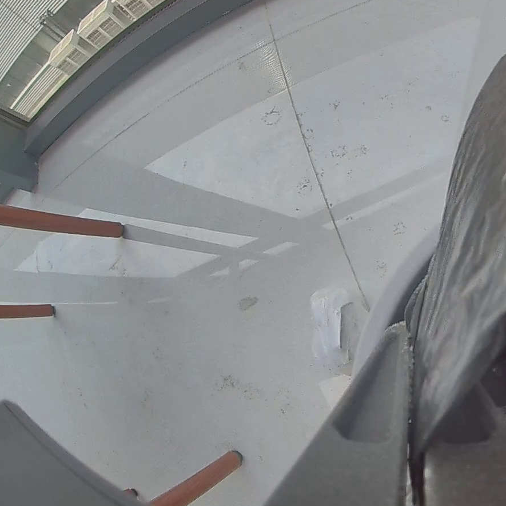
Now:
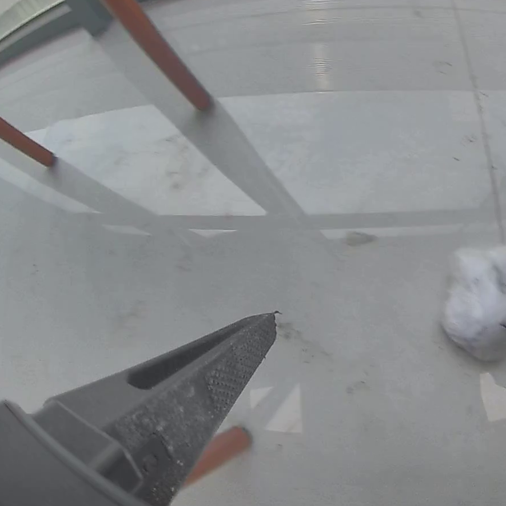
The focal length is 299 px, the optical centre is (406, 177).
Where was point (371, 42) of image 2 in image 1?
[213, 120]
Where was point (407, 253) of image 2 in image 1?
[283, 303]
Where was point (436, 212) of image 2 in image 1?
[295, 264]
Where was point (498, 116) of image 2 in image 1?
[329, 149]
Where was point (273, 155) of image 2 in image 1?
[176, 257]
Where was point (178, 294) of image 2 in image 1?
[164, 375]
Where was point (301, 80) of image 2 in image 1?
[174, 183]
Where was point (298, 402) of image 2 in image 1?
[256, 425]
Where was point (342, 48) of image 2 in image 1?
[194, 138]
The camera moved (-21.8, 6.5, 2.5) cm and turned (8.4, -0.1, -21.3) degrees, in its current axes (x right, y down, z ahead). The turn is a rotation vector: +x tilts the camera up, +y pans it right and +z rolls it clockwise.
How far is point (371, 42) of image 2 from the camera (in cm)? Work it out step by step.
Same point in image 1: (213, 120)
Lens distortion: too large to triangulate
Estimated depth ≈ 42.2 cm
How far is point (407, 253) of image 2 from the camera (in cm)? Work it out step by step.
Same point in image 1: (283, 303)
Lens distortion: too large to triangulate
Estimated depth ≈ 30.5 cm
